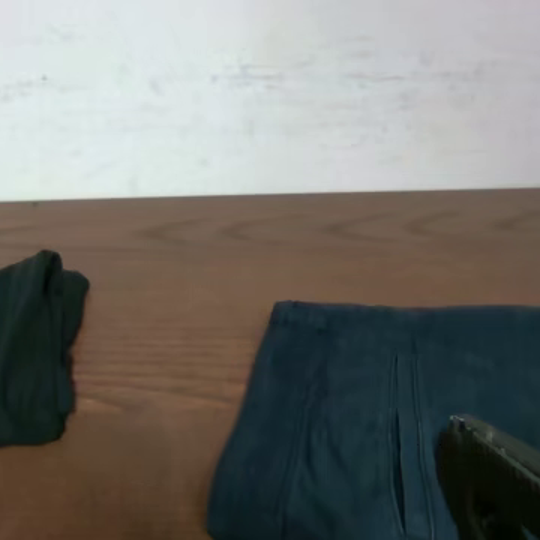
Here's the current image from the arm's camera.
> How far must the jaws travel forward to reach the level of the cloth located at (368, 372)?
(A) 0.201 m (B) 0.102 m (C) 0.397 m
A
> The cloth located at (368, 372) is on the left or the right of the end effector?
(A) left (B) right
B
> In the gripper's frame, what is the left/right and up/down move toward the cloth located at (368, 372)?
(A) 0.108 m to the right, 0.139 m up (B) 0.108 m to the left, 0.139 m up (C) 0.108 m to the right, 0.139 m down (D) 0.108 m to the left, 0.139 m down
C
